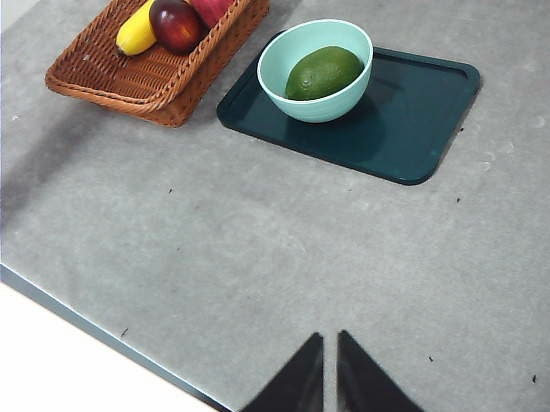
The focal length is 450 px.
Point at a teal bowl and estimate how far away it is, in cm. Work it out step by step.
Location: (320, 110)
Edges: (279, 108), (358, 28)
Apparent size = √((358 - 279)² + (108 - 28)²) = 112 px
True size ≈ 12.1 cm
Distance = focal length × true size / apparent size = 450 × 12.1 / 112 = 48.6 cm
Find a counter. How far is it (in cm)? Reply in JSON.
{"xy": [330, 251], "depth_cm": 41.6}
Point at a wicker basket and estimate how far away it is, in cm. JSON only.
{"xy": [151, 75], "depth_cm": 57.7}
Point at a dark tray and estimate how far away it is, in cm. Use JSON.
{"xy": [410, 120], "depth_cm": 47.1}
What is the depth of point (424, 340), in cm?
36.1
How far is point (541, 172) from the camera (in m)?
0.416
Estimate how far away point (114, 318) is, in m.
0.425
